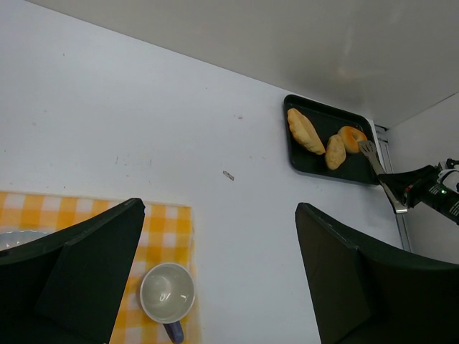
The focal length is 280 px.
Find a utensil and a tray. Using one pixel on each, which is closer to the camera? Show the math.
Utensil: pixel (168, 286), depth ≈ 44.2 cm
Tray: pixel (327, 118), depth ≈ 86.3 cm
Depths: 44.2 < 86.3
Closer: utensil
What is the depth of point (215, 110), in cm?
68.9
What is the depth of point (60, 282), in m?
0.08
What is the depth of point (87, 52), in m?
0.60
